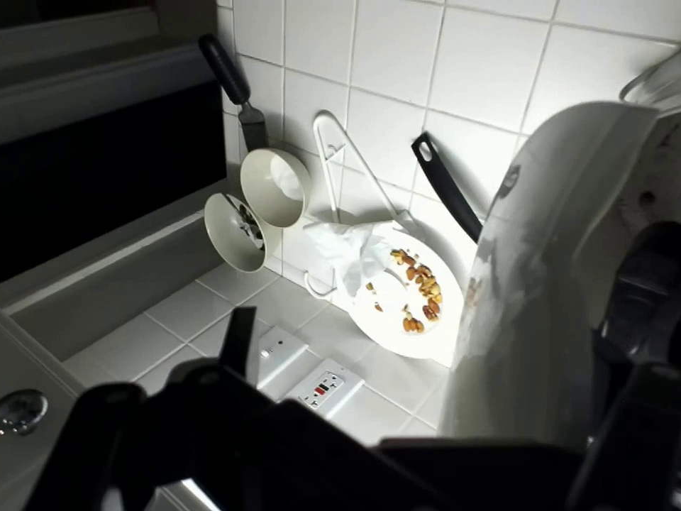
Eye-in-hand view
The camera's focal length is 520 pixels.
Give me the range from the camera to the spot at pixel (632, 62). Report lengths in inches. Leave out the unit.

19.4

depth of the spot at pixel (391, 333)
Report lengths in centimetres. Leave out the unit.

80.7

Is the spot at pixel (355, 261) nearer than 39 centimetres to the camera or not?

Nope

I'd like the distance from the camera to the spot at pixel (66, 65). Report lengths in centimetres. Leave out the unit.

178.0

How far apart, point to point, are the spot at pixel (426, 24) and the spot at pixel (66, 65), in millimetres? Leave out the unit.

1656

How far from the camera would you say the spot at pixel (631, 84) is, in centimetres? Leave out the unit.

49.9

